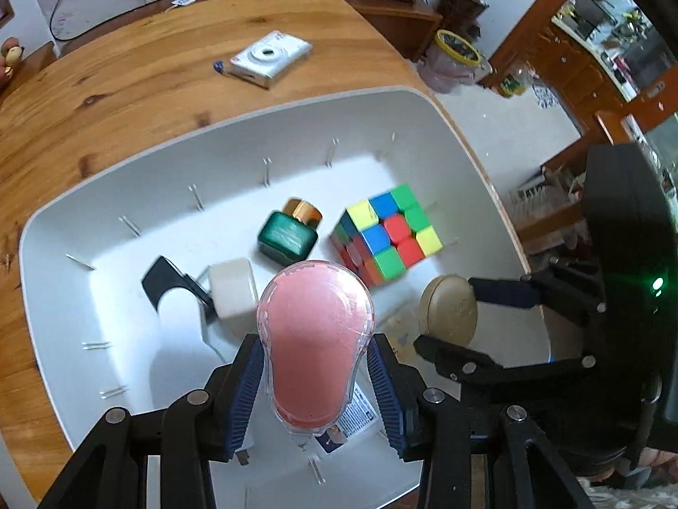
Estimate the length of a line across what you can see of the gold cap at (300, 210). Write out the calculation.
Actual size: about 2.7 cm
Edge pixels: (286, 202), (320, 221)
Apparent size = sqrt((320 - 286)^2 + (221 - 202)^2) = 39 px
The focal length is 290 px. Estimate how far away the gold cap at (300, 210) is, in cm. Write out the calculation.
Distance from the camera = focal length * actual size / apparent size = 290 * 2.7 / 39 = 20.1 cm
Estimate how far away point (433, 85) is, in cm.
115.3
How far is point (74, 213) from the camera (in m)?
0.136
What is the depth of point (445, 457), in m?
0.050
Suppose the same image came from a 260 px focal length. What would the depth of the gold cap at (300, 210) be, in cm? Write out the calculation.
Distance from the camera = focal length * actual size / apparent size = 260 * 2.7 / 39 = 18.0 cm
